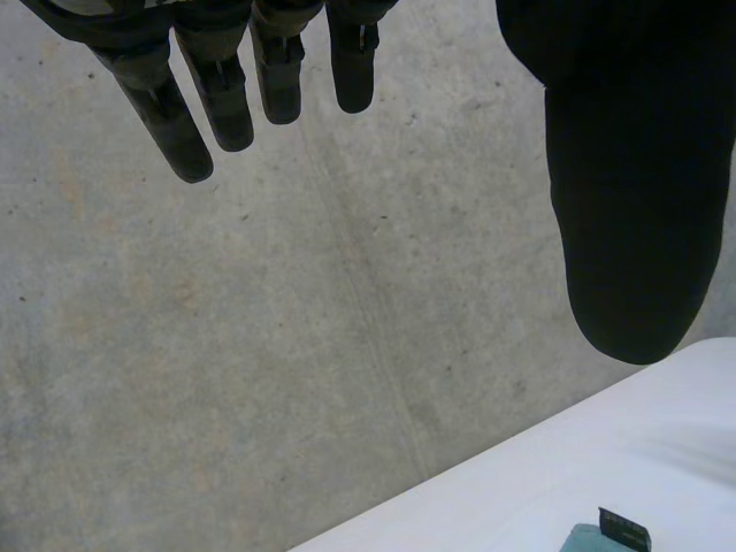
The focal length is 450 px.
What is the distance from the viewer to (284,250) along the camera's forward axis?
69.4cm

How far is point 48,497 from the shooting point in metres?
0.591

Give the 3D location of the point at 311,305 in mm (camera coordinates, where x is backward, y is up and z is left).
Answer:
(-700, -39, 90)

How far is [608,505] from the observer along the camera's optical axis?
1.727ft

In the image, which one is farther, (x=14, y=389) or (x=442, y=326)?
(x=442, y=326)

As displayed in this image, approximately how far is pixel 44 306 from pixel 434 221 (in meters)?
0.587

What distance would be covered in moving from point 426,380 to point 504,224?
306 millimetres

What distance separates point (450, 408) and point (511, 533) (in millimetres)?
233

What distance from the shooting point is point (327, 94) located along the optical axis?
0.725 metres

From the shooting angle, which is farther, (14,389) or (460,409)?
(460,409)

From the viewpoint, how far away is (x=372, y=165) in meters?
0.740

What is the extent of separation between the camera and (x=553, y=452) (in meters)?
0.682

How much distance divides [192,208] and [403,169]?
33.9 centimetres

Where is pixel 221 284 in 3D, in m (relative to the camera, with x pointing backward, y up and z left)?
(-0.665, -0.007, 0.218)

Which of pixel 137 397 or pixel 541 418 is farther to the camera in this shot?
pixel 541 418

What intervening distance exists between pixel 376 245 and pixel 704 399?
0.550 m

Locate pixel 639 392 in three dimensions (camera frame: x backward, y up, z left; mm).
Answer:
(-772, -195, -467)

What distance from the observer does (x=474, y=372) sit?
76.8 centimetres

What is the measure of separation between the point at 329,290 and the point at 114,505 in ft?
1.379

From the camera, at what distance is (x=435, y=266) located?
0.760 m

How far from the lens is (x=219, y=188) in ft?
2.206
